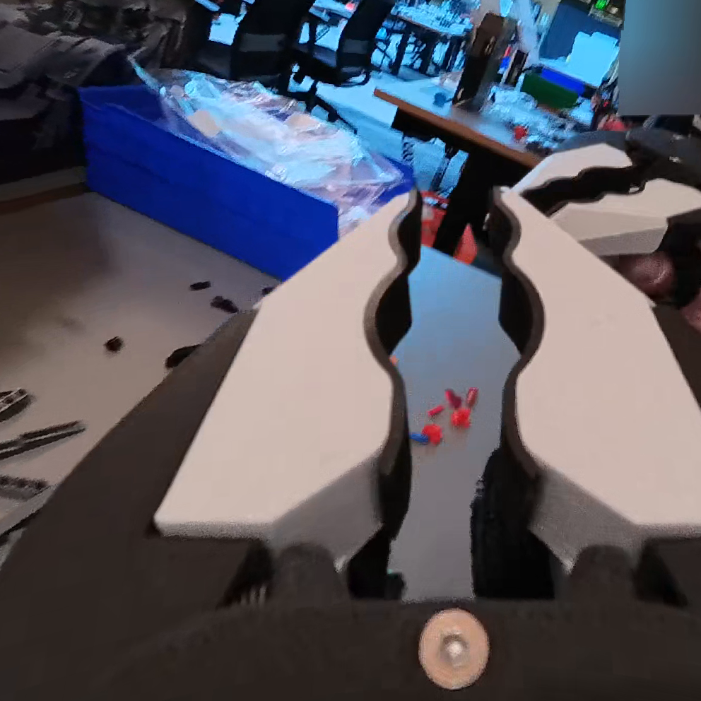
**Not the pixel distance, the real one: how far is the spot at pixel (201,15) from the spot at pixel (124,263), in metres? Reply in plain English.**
The 3D distance between the spot at pixel (201,15) and the spot at pixel (124,263) comes to 2.125 m.

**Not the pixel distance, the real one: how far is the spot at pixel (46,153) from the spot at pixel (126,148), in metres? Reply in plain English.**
The 3D distance between the spot at pixel (46,153) and the spot at pixel (126,148) comes to 0.099 m.

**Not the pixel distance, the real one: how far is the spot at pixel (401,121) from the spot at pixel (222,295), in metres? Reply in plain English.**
The 3D distance between the spot at pixel (401,121) and the spot at pixel (222,295) comes to 1.461 m.

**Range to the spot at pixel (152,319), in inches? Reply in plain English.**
The range from the camera to the spot at pixel (152,319) is 19.1 in.

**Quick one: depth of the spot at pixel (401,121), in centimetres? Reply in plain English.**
Measured from the camera, the spot at pixel (401,121) is 177.6 cm away.

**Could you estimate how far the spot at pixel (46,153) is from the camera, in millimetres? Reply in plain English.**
In this image, the depth of the spot at pixel (46,153) is roughly 610 mm.

